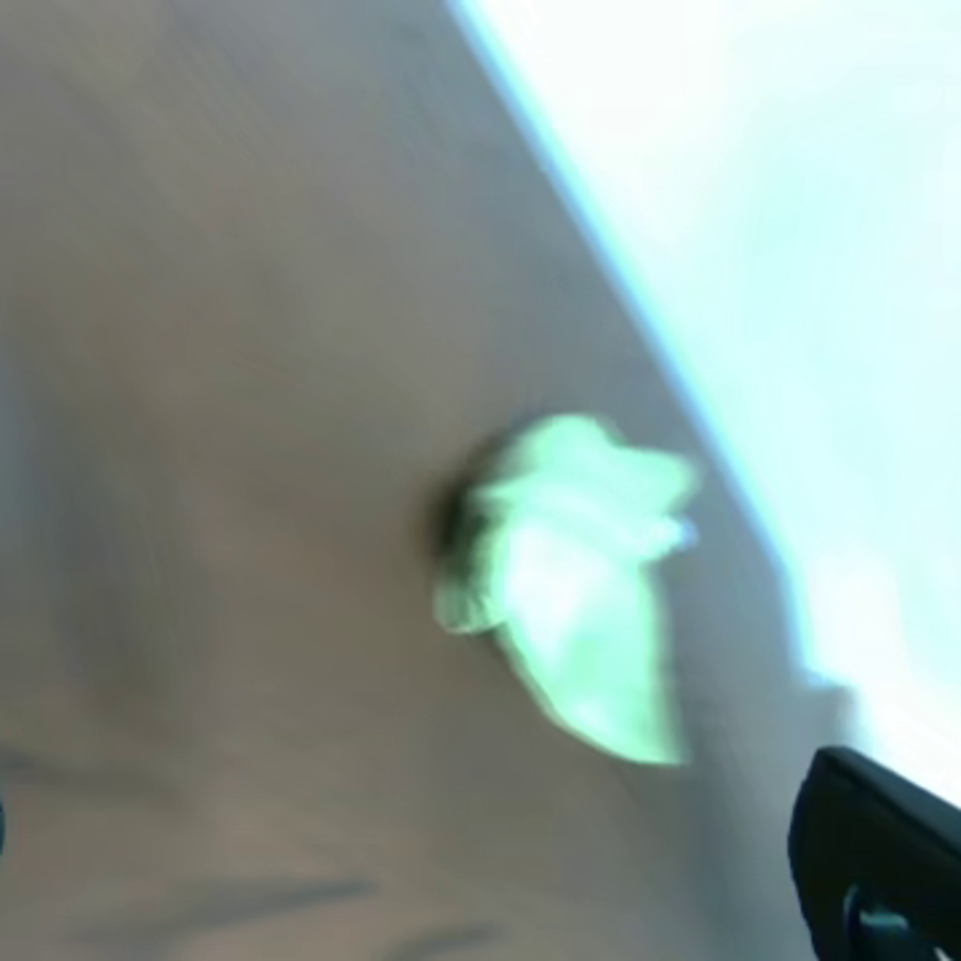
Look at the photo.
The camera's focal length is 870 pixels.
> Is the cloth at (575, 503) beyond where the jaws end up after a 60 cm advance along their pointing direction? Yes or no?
no
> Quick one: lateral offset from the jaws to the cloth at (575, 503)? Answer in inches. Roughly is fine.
4 in to the right
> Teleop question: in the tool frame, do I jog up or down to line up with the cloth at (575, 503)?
down
